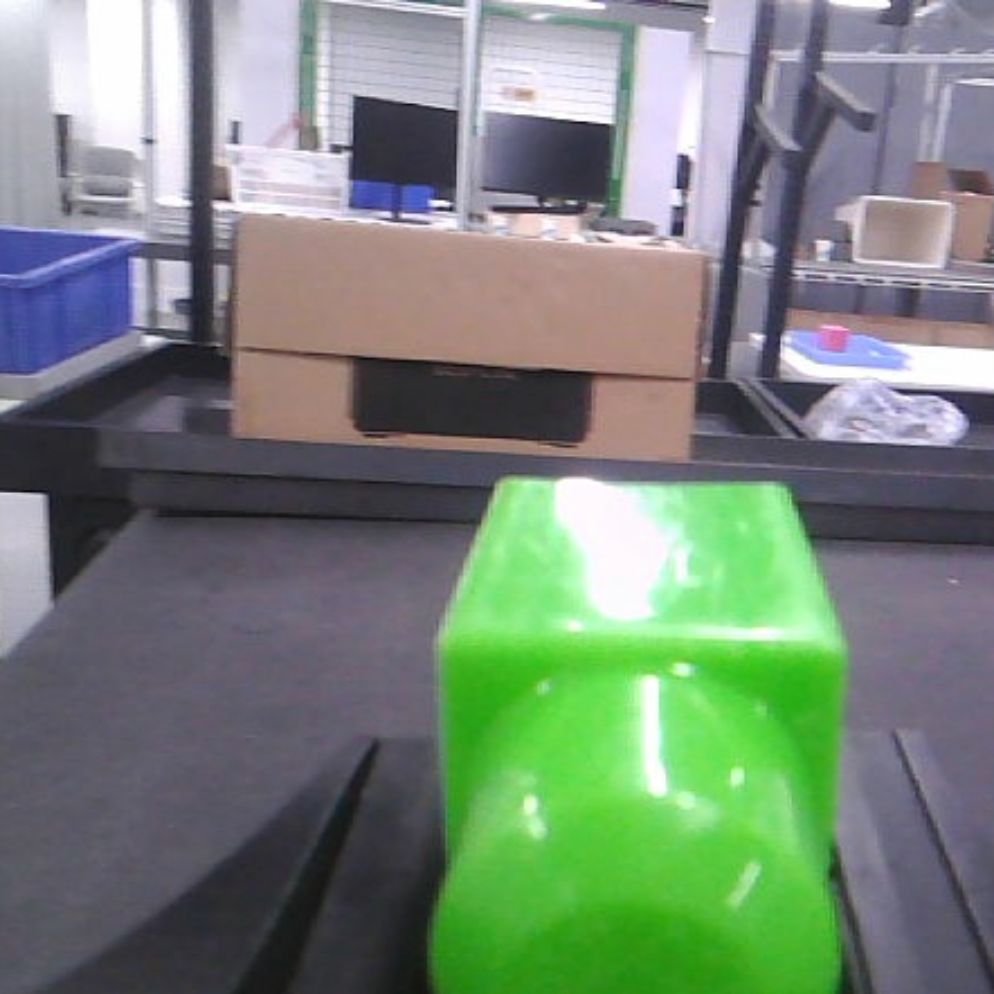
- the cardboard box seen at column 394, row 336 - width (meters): 0.21
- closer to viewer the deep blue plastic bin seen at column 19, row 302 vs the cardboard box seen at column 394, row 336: cardboard box
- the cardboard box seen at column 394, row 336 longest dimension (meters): 0.44
